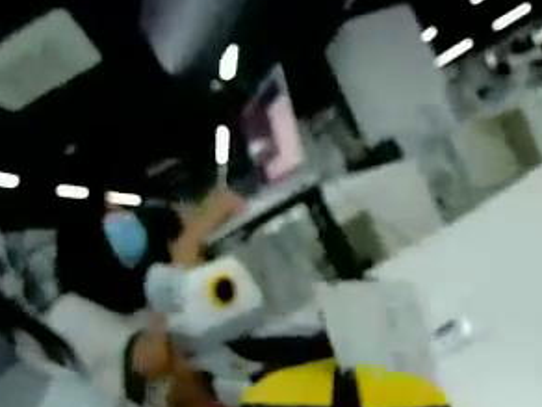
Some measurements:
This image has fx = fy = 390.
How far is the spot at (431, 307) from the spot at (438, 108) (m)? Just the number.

4.27

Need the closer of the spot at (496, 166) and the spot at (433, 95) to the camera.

spot at (496, 166)

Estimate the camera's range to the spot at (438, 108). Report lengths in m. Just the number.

4.15

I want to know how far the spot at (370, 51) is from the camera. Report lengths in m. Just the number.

4.43

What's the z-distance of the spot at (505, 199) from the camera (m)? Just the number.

0.67

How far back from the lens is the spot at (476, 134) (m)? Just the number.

3.44

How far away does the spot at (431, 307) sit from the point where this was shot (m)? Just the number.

0.44

